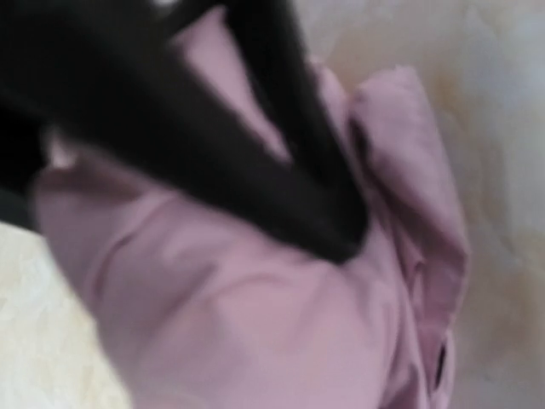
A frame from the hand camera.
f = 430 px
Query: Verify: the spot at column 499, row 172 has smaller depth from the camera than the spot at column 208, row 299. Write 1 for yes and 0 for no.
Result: 0
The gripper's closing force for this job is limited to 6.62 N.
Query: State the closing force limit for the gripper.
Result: The closing force limit is 6.62 N.
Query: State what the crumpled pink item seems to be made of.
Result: woven cloth
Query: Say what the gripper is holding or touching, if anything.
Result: The gripper is touching a piece of pink fabric.
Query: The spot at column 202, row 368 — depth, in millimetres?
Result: 65 millimetres
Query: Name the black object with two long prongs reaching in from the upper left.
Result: robot gripper
